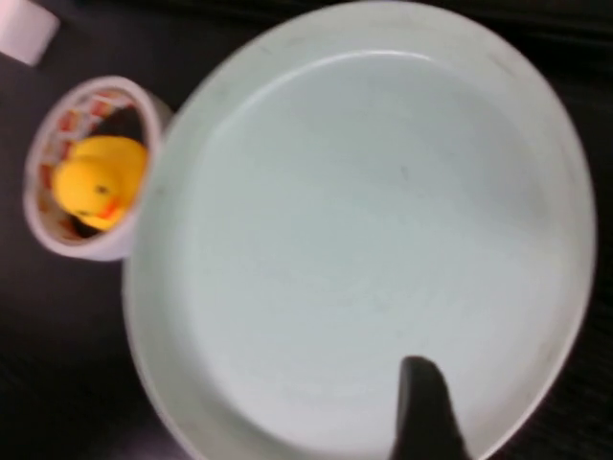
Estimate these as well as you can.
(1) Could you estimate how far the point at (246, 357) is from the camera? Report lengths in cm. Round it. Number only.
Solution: 25
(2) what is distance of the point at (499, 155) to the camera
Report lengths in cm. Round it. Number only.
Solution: 22
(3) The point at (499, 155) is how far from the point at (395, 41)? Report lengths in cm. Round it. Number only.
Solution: 7
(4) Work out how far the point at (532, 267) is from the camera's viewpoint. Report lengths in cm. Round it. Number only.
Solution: 21
